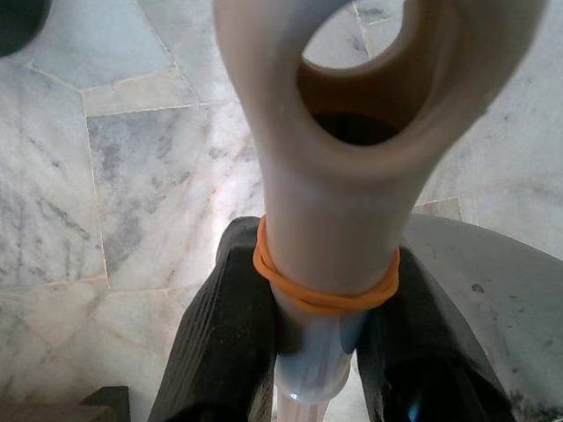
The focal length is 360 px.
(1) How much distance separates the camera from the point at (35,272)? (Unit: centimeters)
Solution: roughly 72.1 centimeters
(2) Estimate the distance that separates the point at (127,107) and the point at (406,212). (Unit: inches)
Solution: roughly 27.7 inches
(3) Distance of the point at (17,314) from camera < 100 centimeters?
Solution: yes
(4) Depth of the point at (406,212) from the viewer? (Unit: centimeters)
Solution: roughly 6.3 centimeters
